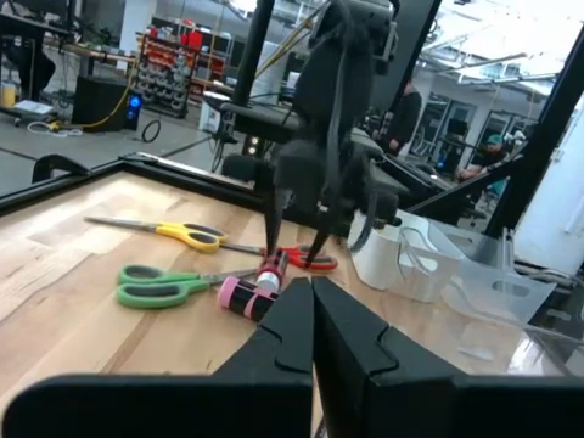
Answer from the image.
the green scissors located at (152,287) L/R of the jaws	left
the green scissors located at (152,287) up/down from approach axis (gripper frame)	down 142 millimetres
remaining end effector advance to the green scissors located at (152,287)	257 millimetres
